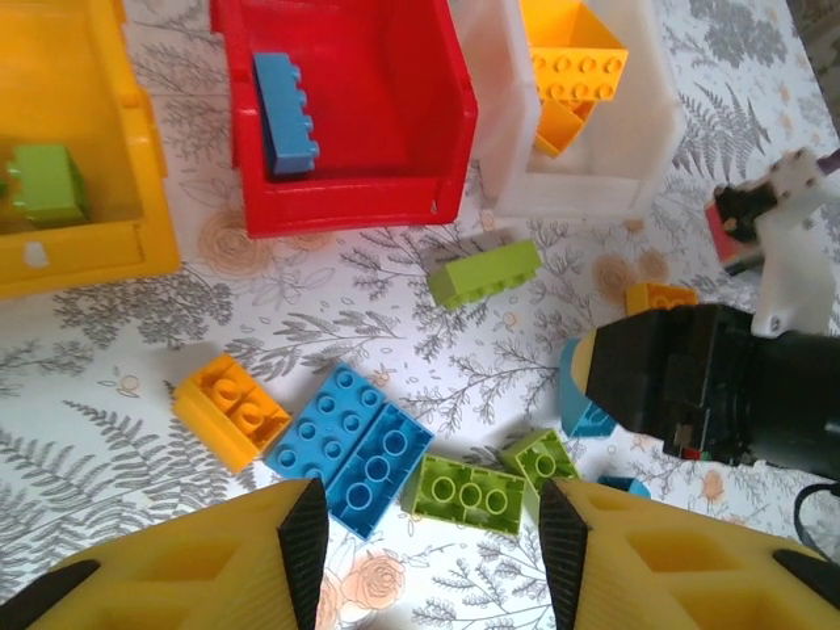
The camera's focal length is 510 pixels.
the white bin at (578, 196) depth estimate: 13.0 inches
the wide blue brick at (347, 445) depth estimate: 10.3 inches
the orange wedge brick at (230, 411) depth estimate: 9.6 inches
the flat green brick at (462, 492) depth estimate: 10.8 inches
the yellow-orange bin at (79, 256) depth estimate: 8.8 inches
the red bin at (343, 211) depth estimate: 10.7 inches
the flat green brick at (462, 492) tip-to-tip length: 2.6 inches
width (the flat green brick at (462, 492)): 1.2 inches
